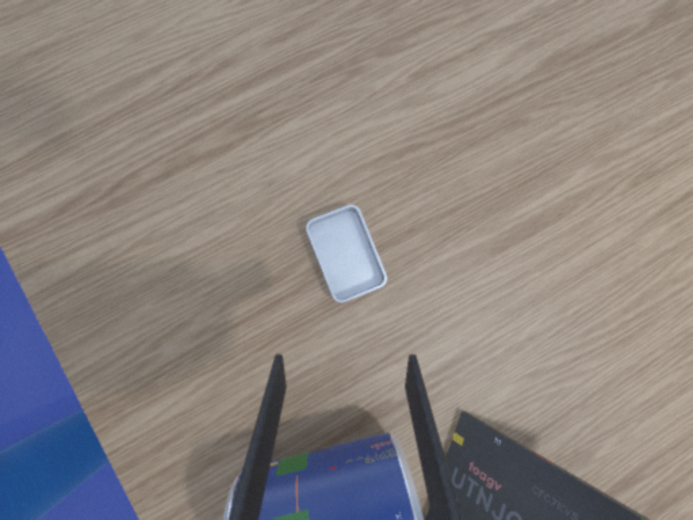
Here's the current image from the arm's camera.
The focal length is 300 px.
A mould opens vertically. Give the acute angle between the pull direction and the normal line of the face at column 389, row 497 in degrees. 37°
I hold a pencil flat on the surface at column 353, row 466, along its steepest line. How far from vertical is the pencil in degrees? 22°
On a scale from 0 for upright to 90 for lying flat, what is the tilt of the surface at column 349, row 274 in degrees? 90°
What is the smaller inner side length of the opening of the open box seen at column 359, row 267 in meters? 0.040 m
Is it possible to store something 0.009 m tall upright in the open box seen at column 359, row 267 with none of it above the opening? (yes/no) yes
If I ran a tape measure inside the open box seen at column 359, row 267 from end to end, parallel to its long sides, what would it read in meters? 0.064 m
